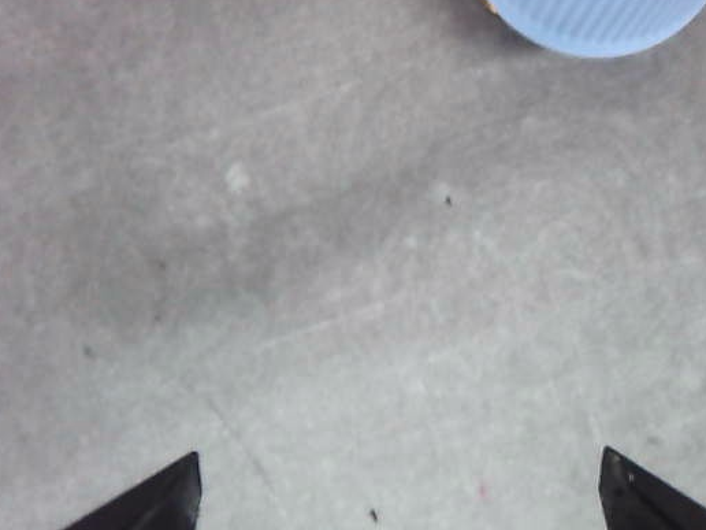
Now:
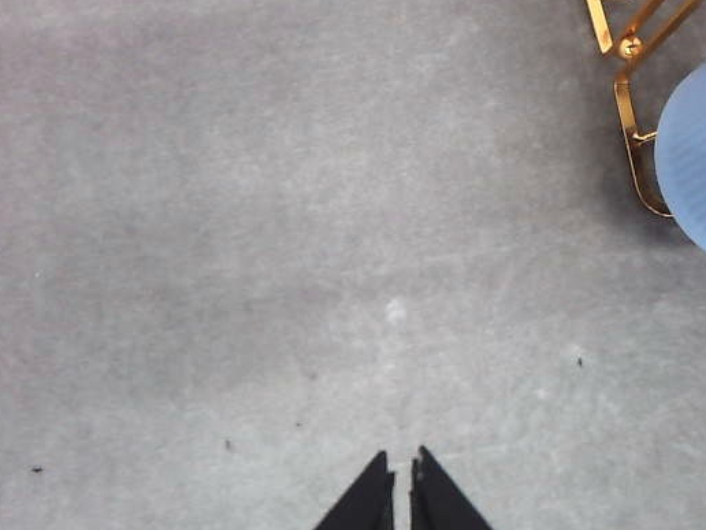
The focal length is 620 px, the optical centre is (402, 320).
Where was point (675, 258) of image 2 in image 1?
[539, 63]
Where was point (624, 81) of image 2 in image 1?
out of view
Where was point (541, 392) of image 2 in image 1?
[410, 240]
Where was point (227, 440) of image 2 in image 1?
[85, 346]
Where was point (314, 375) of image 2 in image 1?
[162, 264]
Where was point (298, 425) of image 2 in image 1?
[157, 318]
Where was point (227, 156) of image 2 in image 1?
[16, 36]
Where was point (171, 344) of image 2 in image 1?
[3, 255]
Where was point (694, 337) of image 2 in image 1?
[570, 151]
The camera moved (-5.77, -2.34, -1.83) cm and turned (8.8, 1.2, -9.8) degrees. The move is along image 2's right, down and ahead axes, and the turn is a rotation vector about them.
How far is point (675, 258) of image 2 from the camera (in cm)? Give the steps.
Same point in image 1: (539, 63)
Lens distortion: small
Without the rotation = (539, 63) rotated by (-8.8, -1.2, 9.8) degrees = (551, 193)
Parallax in x = 551 - 675 = -124 px
Pixels from centre = 551 - 402 = 149 px
Depth = (focal length × move right - pixels from centre × move ahead) / parallax = (620 × (-5.77) - 149 × (-1.83)) / (-124) = (-3577.4 - (-272.67)) / (-124) = -3304.73 / (-124) = 26.7 cm
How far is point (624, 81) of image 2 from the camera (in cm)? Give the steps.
Same point in image 1: out of view, so can't triangulate
Estimated depth ≈ 26.7 cm
